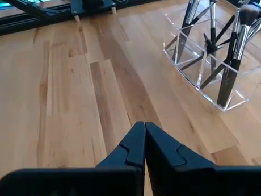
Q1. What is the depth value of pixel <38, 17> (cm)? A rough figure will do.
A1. 49 cm

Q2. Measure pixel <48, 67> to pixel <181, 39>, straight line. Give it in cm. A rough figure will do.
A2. 27 cm

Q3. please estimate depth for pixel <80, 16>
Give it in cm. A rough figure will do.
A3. 51 cm

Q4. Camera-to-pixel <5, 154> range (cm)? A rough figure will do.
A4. 26 cm

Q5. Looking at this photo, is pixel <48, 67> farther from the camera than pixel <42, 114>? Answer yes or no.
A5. Yes

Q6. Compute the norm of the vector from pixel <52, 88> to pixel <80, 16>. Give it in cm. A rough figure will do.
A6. 26 cm

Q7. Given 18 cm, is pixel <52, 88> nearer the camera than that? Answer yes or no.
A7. No

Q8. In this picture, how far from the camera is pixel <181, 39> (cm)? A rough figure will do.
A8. 32 cm

